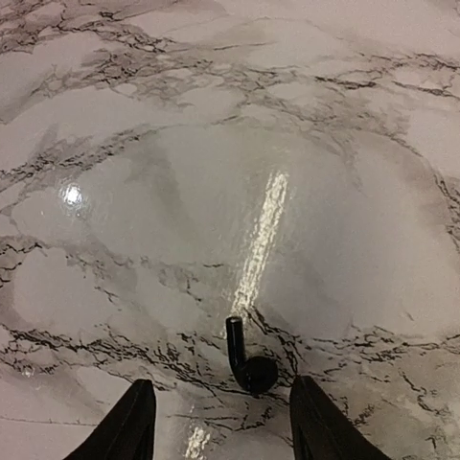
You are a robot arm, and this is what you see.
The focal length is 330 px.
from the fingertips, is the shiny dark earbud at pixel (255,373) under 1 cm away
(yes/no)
no
